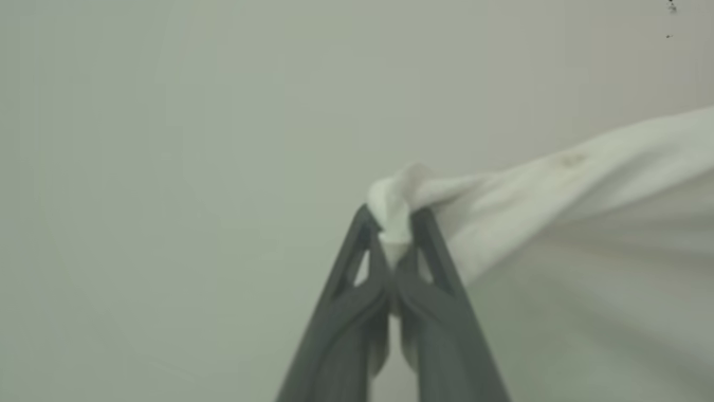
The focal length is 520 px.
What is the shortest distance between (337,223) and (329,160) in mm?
37

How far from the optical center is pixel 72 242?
318 millimetres

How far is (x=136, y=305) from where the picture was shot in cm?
31.6

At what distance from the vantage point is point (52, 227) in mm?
318

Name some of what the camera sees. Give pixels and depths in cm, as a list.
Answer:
- plain pale wall (61, 78): 31.1 cm

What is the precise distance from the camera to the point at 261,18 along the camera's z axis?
0.30 metres

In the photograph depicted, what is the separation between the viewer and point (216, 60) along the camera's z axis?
0.992ft

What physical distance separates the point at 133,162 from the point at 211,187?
47 millimetres

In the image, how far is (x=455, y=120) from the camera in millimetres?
292

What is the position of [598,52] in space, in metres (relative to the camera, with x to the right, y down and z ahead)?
(0.138, -0.086, 0.281)

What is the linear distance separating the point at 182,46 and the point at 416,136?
14.3cm

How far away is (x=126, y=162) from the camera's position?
1.022 feet

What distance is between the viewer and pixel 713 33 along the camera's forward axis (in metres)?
0.27

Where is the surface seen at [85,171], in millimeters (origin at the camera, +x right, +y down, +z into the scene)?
(-155, -17, 314)
